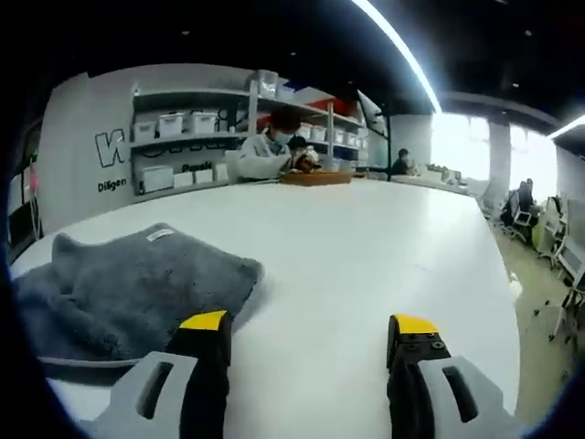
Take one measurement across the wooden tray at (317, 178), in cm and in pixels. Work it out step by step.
Real span ≈ 39.8 cm
Edges: (280, 180), (351, 177)
Span in the image = √((351 - 280)² + (180 - 177)²) = 71 px
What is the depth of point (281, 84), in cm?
286.1
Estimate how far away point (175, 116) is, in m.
1.399
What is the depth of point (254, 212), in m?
0.453
